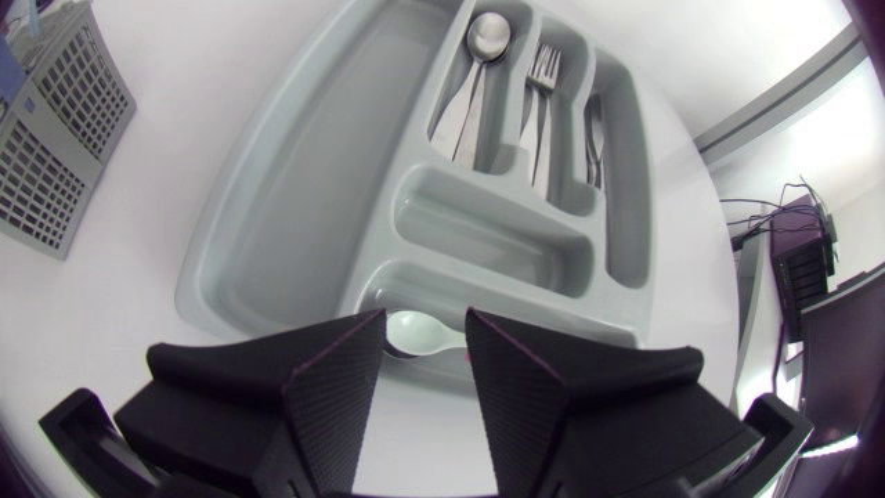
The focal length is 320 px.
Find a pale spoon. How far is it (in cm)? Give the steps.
Pixel: (403, 329)
Edges: (425, 314), (425, 356)
Size in pixels = 356 − 314 = 42 px
Real size ≈ 2.3 cm
Distance = focal length × real size ÷ size in pixels = 320 × 2.3 ÷ 42 = 17.5 cm
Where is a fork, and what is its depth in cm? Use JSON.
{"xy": [544, 83], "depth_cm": 27.1}
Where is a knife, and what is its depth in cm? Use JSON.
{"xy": [595, 125], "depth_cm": 28.4}
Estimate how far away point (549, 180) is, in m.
0.240
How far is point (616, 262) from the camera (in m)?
0.223
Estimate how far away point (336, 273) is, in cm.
17.1
